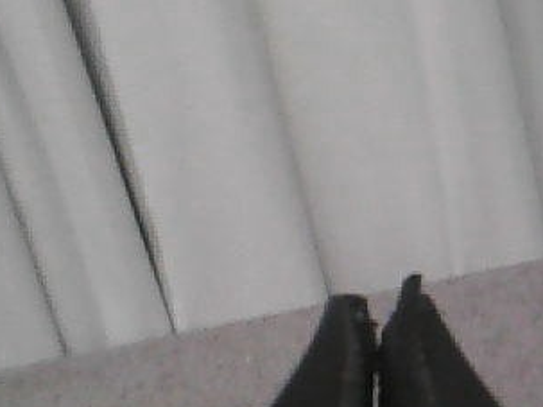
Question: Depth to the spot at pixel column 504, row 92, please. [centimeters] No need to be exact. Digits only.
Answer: 56

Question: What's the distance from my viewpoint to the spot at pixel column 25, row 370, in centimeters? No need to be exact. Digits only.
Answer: 62

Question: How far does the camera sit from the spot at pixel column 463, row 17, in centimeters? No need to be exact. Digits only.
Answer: 54

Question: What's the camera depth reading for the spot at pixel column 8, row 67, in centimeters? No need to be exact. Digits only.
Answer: 57

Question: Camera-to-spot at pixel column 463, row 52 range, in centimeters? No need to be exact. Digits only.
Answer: 55

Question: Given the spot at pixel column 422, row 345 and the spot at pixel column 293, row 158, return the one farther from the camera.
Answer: spot at pixel column 293, row 158

